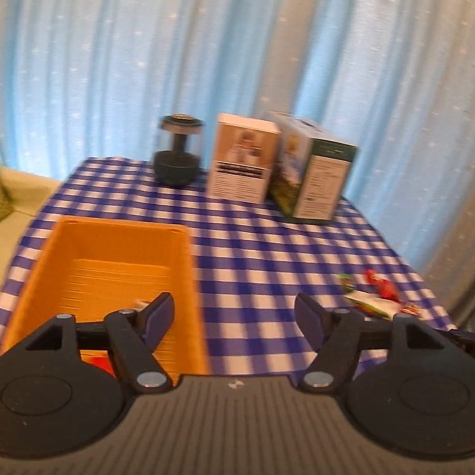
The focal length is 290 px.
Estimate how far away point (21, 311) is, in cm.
23.9
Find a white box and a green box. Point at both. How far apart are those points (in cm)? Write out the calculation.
White box: at (240, 162), depth: about 63.4 cm
Green box: at (313, 176), depth: about 58.5 cm
Gap across the image: about 15.8 cm
Depth gap = 63.4 - 58.5 = 4.9 cm
Total distance = sqrt(gap across the image^2 + depth gap^2) = sqrt(15.8^2 + 4.9^2) = 16.5 cm
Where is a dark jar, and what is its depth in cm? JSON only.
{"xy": [179, 155], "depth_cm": 67.1}
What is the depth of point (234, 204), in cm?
66.4
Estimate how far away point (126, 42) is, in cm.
74.8
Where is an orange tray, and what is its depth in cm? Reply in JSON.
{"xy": [52, 261], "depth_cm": 33.0}
